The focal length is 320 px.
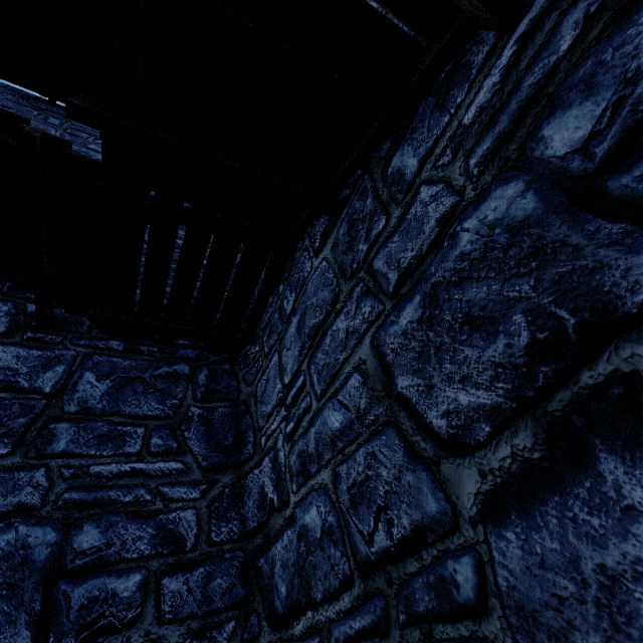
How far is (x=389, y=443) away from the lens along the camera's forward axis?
63.5 inches

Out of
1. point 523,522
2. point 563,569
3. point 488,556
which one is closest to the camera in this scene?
point 563,569

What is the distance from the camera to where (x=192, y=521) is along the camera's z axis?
2873mm

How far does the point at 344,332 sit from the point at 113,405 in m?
2.68

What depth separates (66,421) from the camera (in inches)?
119

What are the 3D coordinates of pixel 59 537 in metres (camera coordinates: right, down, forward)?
(-1.98, 1.63, 2.44)

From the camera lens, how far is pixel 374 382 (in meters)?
1.80

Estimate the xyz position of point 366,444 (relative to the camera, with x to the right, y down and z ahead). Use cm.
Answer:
(25, 68, 177)

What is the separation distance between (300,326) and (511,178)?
6.34 ft

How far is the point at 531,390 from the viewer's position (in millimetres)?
1066

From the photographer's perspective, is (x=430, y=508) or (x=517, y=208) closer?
(x=517, y=208)

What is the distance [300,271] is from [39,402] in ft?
9.06

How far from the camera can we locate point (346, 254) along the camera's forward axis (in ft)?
7.71

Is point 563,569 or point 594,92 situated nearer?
point 563,569

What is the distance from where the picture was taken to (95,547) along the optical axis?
2.48 m

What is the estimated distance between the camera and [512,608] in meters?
1.00

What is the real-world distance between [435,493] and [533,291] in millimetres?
880

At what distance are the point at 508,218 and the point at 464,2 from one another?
0.98 m

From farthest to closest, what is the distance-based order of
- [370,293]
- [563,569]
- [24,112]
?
1. [24,112]
2. [370,293]
3. [563,569]

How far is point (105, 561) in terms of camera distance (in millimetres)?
2449

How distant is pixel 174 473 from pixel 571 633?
312 cm

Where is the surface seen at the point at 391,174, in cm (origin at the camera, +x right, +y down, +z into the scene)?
(44, -92, 202)

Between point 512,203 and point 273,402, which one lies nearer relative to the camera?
point 512,203
